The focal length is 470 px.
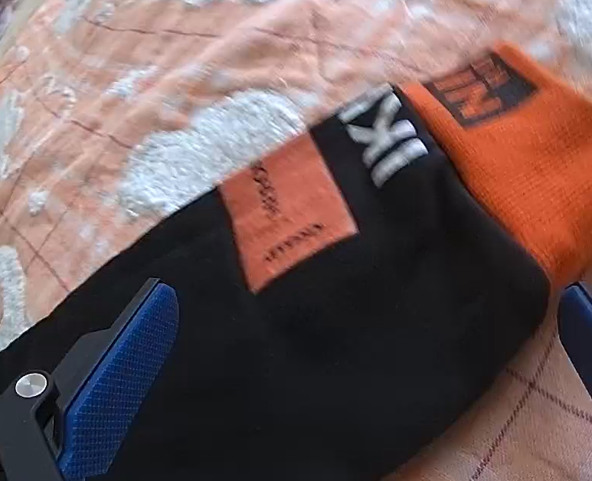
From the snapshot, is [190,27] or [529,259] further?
[190,27]

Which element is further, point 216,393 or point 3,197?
point 3,197

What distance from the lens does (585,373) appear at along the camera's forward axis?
8.6cm

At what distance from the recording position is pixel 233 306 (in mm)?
151

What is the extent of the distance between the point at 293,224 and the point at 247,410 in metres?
0.061

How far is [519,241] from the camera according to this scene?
0.357 ft

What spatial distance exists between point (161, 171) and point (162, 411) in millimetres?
111

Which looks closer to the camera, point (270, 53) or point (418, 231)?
point (418, 231)

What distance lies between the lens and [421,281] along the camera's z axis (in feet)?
0.420

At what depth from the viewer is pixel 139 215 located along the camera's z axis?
0.669 ft

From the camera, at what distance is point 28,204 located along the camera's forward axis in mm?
262

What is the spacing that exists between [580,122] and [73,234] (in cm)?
22.9

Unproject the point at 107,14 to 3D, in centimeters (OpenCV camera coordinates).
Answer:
(-16.5, -17.8, 33.9)

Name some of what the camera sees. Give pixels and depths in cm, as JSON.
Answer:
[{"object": "orange cuff", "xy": [538, 158], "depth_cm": 11.9}]

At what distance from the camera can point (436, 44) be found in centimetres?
16.9

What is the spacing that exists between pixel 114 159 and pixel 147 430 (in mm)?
146

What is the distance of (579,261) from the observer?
10.6 cm

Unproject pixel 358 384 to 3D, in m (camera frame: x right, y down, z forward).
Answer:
(0.016, 0.039, 0.122)
